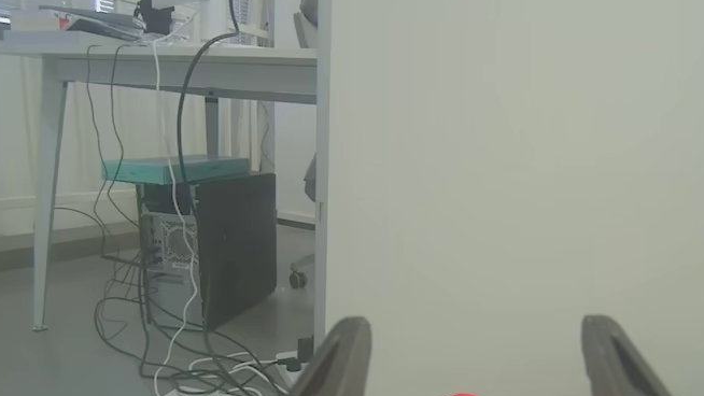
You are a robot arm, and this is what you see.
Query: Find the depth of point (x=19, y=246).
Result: 262.9 centimetres from the camera.
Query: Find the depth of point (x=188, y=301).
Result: 179.9 centimetres from the camera.
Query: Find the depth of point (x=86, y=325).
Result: 191.7 centimetres from the camera.
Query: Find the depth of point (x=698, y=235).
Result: 63.2 centimetres from the camera.
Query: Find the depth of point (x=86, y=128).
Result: 288.8 centimetres from the camera.
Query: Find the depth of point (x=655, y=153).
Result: 66.6 centimetres from the camera.
